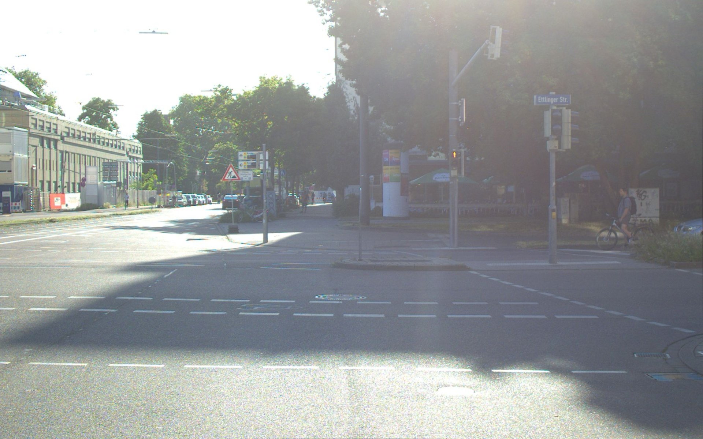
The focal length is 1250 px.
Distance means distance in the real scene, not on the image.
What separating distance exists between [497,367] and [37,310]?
720cm

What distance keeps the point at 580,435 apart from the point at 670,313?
899 centimetres

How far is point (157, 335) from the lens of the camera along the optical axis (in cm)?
1393

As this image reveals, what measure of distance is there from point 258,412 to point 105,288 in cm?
1121

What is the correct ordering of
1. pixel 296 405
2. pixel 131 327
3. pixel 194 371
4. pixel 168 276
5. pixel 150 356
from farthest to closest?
1. pixel 168 276
2. pixel 131 327
3. pixel 150 356
4. pixel 194 371
5. pixel 296 405

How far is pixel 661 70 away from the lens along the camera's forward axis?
158ft

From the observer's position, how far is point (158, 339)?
44.3 feet

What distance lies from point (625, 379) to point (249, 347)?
3.92 meters

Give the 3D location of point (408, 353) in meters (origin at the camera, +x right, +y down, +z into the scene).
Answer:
(0.60, 1.40, 12.74)

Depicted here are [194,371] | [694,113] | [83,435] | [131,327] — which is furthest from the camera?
[694,113]

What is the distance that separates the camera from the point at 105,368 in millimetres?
11342

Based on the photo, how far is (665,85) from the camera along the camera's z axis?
42.5m

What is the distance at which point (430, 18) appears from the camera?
160 feet

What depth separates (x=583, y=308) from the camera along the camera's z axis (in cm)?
1767

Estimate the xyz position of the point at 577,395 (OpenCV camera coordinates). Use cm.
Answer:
(186, 146, 1021)

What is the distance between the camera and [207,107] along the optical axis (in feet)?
258

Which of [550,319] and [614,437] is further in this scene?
[550,319]

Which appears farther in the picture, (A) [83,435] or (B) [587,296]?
(B) [587,296]

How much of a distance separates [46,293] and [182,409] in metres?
10.2

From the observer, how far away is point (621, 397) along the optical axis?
10199 mm

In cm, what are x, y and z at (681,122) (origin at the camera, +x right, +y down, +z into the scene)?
(1153, -320, 4344)

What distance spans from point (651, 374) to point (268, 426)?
4.40 metres

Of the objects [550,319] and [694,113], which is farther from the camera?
[694,113]
